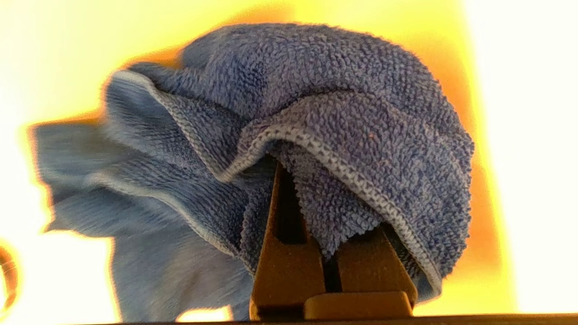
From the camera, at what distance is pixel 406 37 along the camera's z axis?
156 mm

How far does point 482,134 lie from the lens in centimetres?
16.0

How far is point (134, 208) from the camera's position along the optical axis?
180mm

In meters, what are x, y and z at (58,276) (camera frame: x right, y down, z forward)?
(-0.161, 0.078, 0.200)

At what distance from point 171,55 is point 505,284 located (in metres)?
0.24

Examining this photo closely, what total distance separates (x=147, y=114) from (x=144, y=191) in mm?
42

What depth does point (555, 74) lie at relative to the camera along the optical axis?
6.34 inches

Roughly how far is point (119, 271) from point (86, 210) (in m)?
0.05

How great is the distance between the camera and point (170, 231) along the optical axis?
7.14 inches

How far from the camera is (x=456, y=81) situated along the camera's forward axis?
158 millimetres

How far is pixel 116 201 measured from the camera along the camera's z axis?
181 millimetres

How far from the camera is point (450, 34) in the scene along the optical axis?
6.14 inches

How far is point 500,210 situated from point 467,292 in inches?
2.04

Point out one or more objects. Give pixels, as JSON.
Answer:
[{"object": "towel", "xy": [315, 135]}]

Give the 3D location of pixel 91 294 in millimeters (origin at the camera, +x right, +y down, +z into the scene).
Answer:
(-139, 91, 200)
